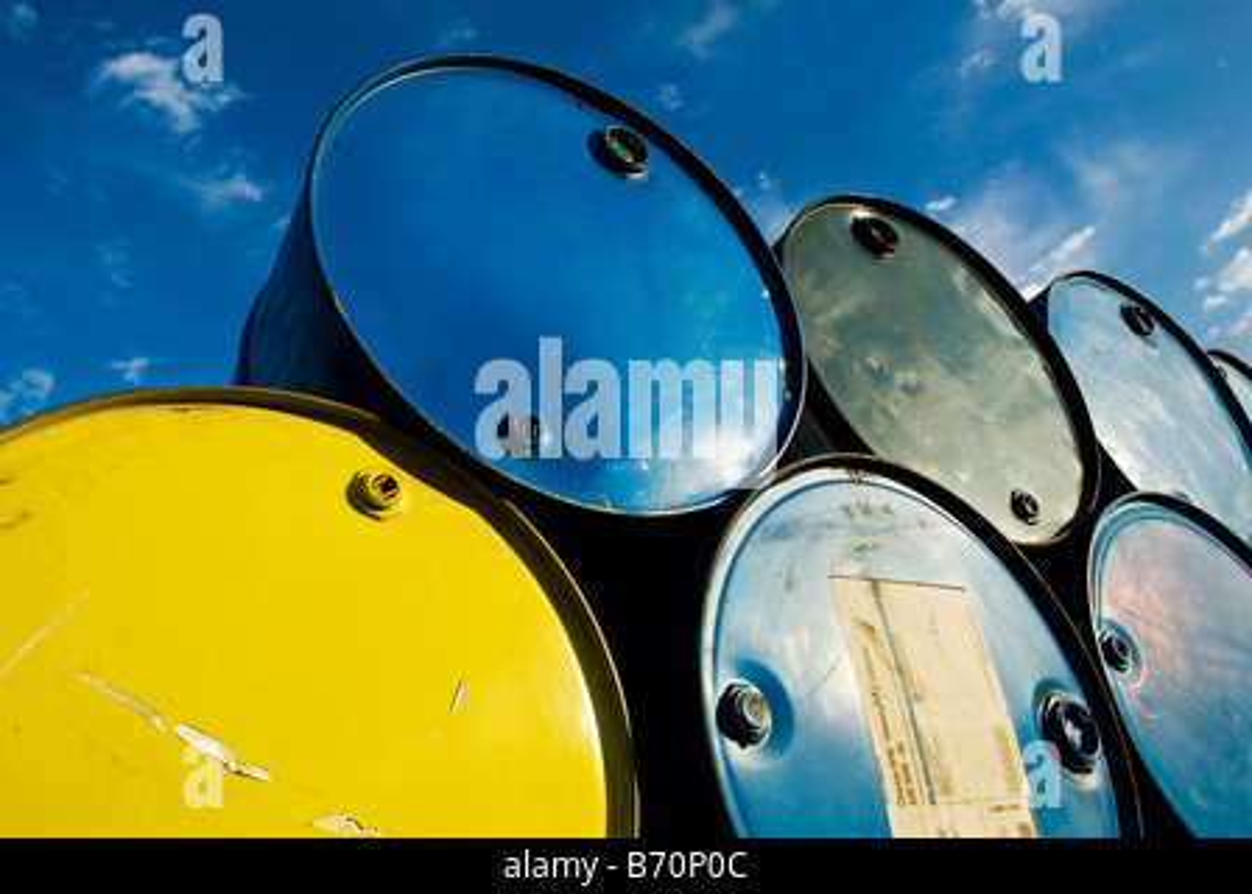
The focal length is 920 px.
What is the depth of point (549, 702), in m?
0.57
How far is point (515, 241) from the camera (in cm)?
74.8
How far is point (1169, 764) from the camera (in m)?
0.88
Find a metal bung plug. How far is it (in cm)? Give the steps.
Location: (1071, 733)
Edge pixels: (1049, 697), (1091, 769)
Size in pixels = √((1091 − 1049)² + (769 − 697)²) = 83 px
Actual size ≈ 7.3 cm
Depth = focal length × actual size ÷ size in pixels = 920 × 7.3 ÷ 83 = 80.9 cm
